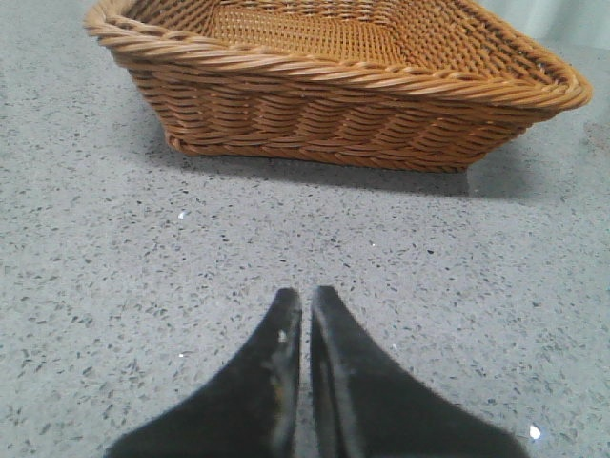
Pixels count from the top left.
The horizontal offset in the image from the tool tip to the brown wicker basket at (335, 86) is 0.6 in right.
The gripper's remaining advance to be level with the brown wicker basket at (335, 86) is 4.4 in.
According to the wrist camera, the brown wicker basket at (335, 86) sits relative to the claw's center line at 2.0 in up.
